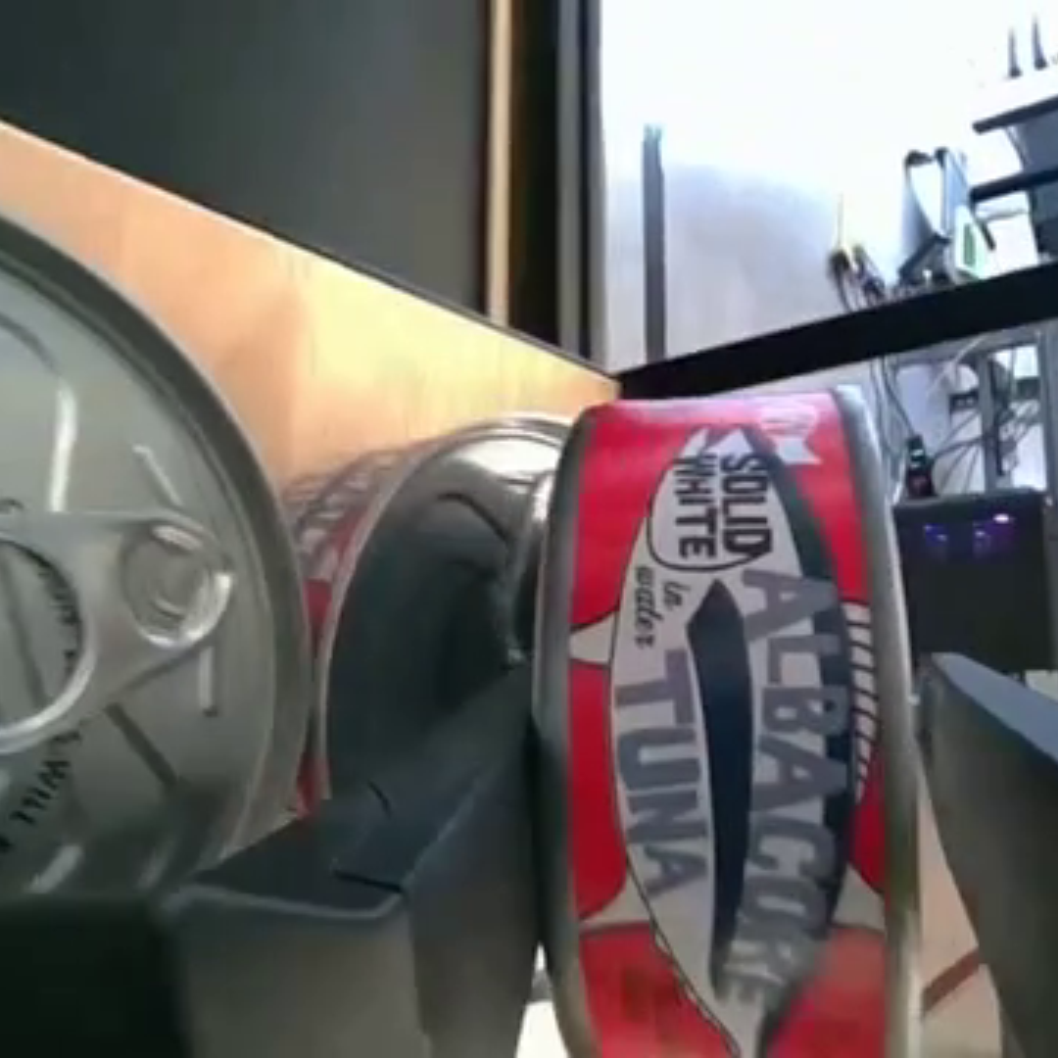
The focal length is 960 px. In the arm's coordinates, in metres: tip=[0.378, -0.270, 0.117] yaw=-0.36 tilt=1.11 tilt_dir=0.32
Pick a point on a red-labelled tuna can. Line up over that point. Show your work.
Red-labelled tuna can: at (724, 736)
Going straight down, the gripper lands at: (476, 707)
Offset right in the image: about -0.021 m (measured in the arm's xy plane; from this camera angle, the point appears right of the landing spot)
Offset up in the image: about -0.005 m
Image right, in the arm's axes = (cos(yaw), sin(yaw)) = (cos(-0.36), sin(-0.36)) = (0.936, -0.352)
Image up, in the arm's axes = (-sin(yaw), cos(yaw)) = (0.352, 0.936)
Move = offset right * image right + offset up * image up = -0.021 * (0.936, -0.352) + (-0.005) * (0.352, 0.936) = (-0.021, 0.003) m
Goal = tip + move = (0.378, -0.270) + (-0.021, 0.003) = (0.357, -0.267) m
Distance to move = sqrt((-0.021)^2 + 0.003^2) = 0.021 m
Lined up before moving (within 0.02 m)? 0.021 >= 0.02, so no
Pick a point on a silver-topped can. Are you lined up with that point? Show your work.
Silver-topped can: at (4, 592)
Going straight down, the gripper lands at: (476, 707)
Offset right in the image: about -0.061 m
Offset up in the image: about 0.007 m
Image right, in the arm's axes = (cos(yaw), sin(yaw)) = (cos(-0.36), sin(-0.36)) = (0.936, -0.352)
Image up, in the arm's axes = (-sin(yaw), cos(yaw)) = (0.352, 0.936)
Move = offset right * image right + offset up * image up = -0.061 * (0.936, -0.352) + 0.007 * (0.352, 0.936) = (-0.055, 0.028) m
Goal = tip + move = (0.378, -0.270) + (-0.055, 0.028) = (0.323, -0.242) m
Distance to move = sqrt((-0.055)^2 + 0.028^2) = 0.062 m
Lined up (within 0.02 m)? 0.062 >= 0.02, so no
